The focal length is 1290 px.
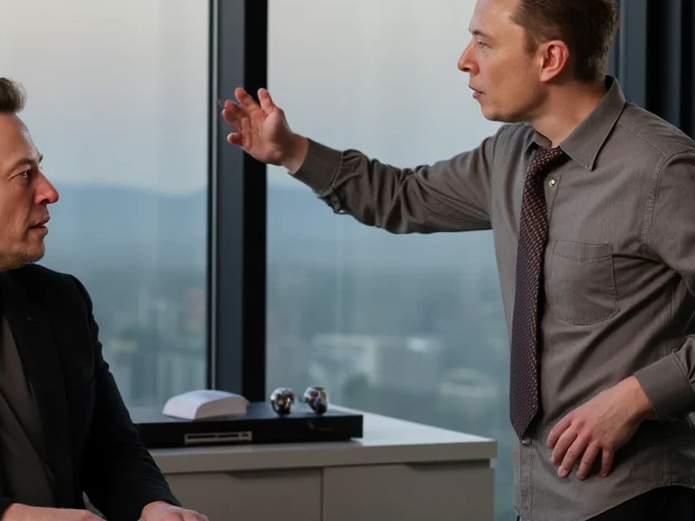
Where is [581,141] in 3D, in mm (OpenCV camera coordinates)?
(393, -200, 2203)

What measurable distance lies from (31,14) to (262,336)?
101 cm

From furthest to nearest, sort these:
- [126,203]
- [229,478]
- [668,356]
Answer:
[126,203]
[229,478]
[668,356]

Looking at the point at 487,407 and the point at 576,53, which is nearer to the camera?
the point at 576,53

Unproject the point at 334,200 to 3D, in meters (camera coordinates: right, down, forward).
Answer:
(-0.03, -0.12, 2.56)

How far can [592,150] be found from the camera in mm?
2186

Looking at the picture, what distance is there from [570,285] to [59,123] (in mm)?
1592

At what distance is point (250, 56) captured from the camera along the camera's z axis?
3.33 metres

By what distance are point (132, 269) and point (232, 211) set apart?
0.30 meters

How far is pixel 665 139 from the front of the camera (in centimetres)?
213

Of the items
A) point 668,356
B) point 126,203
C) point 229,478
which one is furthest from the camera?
point 126,203

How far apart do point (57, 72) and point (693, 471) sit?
6.20 ft

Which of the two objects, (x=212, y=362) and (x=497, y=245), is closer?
(x=497, y=245)

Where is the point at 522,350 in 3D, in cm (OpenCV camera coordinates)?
(30, 15, 222)

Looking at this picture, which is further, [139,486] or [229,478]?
[229,478]

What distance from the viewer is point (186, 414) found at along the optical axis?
2.90 meters

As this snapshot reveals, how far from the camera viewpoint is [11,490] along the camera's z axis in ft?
6.64

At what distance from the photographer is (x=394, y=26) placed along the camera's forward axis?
3659 mm

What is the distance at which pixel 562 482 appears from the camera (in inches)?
84.0

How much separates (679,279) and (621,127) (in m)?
0.27

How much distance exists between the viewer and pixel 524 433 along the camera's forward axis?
2222 millimetres

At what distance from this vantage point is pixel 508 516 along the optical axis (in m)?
3.80

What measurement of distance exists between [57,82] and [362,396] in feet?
3.94
